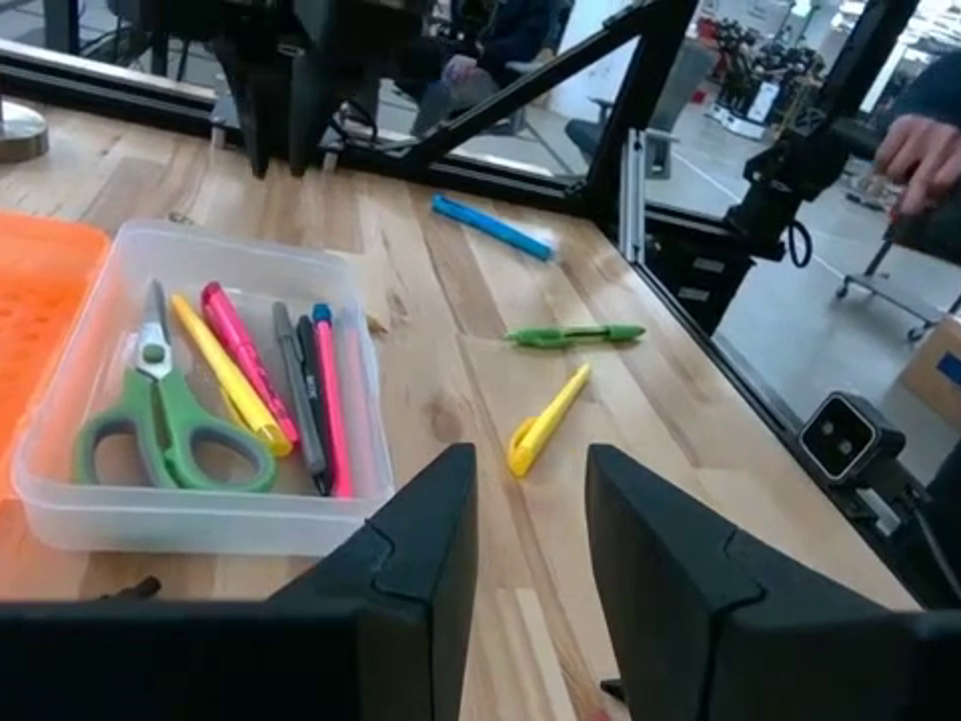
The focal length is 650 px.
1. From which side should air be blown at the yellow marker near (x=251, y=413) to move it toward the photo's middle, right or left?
Left.
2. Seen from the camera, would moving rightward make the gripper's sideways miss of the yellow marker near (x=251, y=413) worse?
Yes.
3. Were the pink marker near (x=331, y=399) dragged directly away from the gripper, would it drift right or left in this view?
Left.
